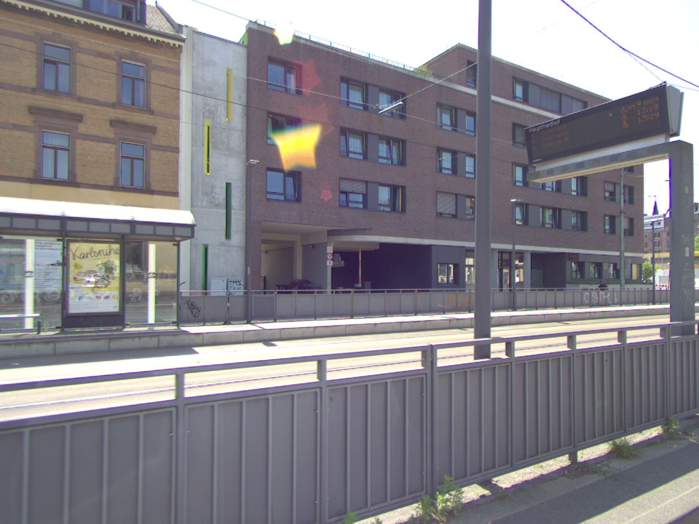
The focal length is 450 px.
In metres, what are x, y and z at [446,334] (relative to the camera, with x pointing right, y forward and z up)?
(2.76, 13.06, -2.01)

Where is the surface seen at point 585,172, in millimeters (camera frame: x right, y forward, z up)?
(2790, 5460, 1017)

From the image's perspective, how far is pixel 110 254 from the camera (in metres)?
11.7

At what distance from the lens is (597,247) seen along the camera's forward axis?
1617 inches

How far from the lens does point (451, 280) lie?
31.8 meters

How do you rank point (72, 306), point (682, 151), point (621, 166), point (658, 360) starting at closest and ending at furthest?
point (658, 360)
point (682, 151)
point (621, 166)
point (72, 306)

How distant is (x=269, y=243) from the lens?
36.4 metres

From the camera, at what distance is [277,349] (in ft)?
33.8

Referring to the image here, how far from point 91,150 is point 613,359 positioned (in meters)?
22.0

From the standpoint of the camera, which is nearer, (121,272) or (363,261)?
(121,272)

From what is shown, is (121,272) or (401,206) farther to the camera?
(401,206)

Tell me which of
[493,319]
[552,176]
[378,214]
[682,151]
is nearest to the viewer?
[682,151]

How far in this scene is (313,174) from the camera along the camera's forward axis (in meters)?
25.9

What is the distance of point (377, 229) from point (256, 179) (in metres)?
8.18

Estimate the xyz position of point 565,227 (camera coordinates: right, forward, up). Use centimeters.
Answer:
(1816, 3860, 275)

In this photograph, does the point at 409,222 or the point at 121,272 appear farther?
the point at 409,222

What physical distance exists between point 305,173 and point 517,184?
18188 mm

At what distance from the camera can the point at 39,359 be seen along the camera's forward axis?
28.9ft

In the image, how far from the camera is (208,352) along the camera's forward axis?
970 cm

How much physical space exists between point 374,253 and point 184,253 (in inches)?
676

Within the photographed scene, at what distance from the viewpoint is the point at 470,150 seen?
121 inches

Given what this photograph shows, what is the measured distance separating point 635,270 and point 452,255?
2466cm

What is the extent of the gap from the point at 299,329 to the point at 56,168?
15.0 m
